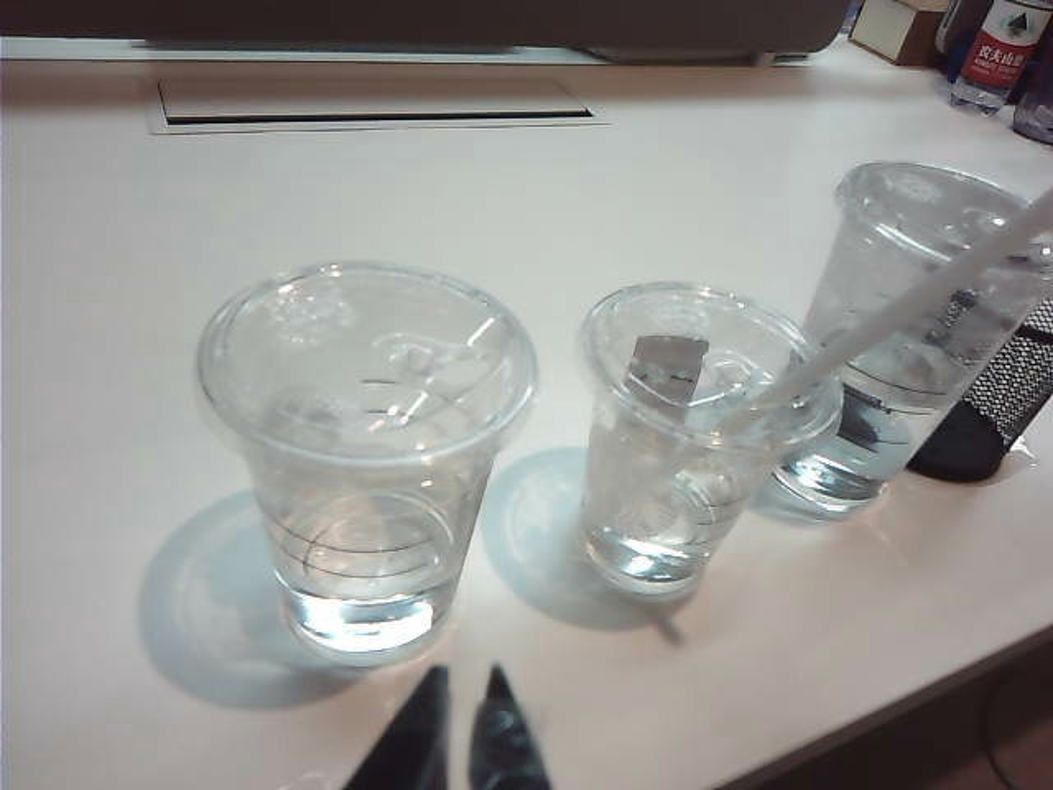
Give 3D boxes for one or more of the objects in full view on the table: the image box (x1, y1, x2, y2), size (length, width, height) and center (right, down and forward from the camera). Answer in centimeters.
1. clear plastic cup: [197, 263, 536, 667], [8.7, 8.0, 12.6], [-5.3, 3.4, 25.5] cm

